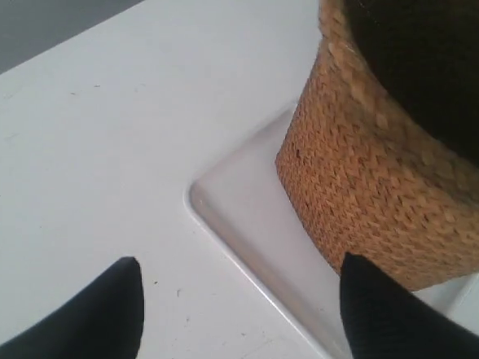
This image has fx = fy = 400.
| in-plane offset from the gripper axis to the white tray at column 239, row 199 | Right 5 mm, down 85 mm. |
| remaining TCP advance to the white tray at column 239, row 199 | 262 mm. |
